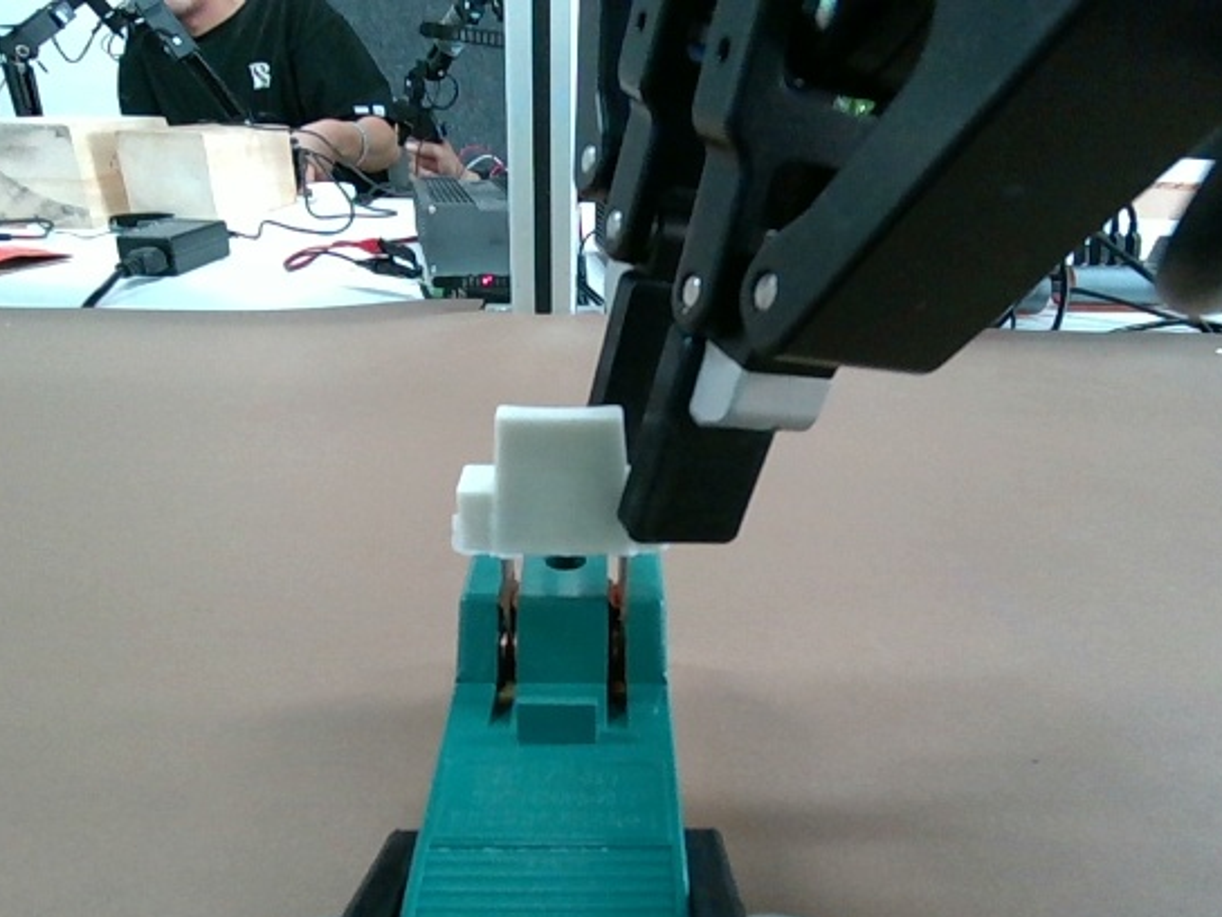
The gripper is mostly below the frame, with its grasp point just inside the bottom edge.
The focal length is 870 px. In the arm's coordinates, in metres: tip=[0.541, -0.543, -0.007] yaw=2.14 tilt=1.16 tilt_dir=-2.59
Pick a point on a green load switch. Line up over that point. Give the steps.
Green load switch: at (544, 868)
Spot straight below the gripper: (556, 878)
Error right in the image ~ 0.000 m
Error up in the image ~ -0.025 m
Image right, in the arm's axes = (cos(yaw), sin(yaw)) = (cos(2.14), sin(2.14)) = (-0.539, 0.842)
Image up, in the arm's axes = (-sin(yaw), cos(yaw)) = (-0.842, -0.539)
Move = error right * image right + error up * image up = 0.000 * (-0.539, 0.842) + (-0.025) * (-0.842, -0.539) = (0.021, 0.013) m
Goal = tip + move = (0.541, -0.543) + (0.021, 0.013) = (0.562, -0.530) m
Distance to move = sqrt(0.021**2 + 0.013**2) = 0.025 m
Already lined up (within 0.02 m)? 0.025 >= 0.02, so no
